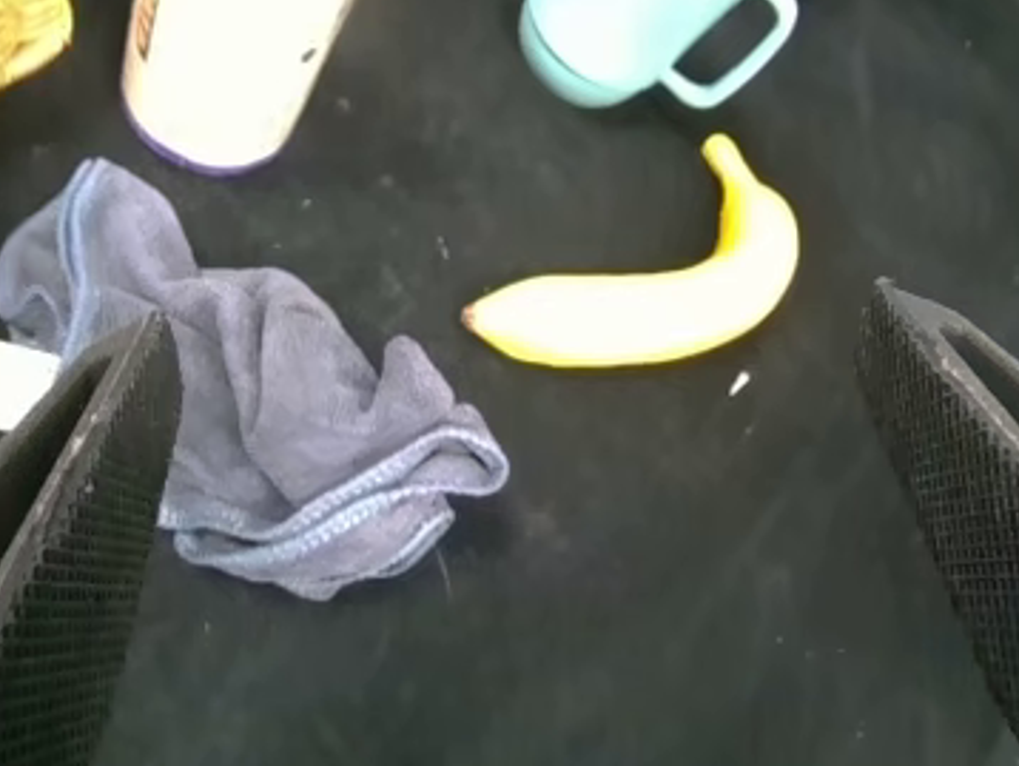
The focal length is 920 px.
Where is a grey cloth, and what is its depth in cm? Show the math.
Position in the image: (331, 448)
Endpoints: (65, 192), (405, 567)
Apparent size = √((405 - 65)² + (567 - 192)²) = 506 px
Physical size ≈ 15.2 cm
Distance from the camera = focal length × physical size / apparent size = 920 × 15.2 / 506 = 27.6 cm
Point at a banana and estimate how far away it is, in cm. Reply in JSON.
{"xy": [565, 320], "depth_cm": 34.5}
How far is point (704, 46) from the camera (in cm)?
48.7
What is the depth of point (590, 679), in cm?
31.6
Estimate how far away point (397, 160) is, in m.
0.37
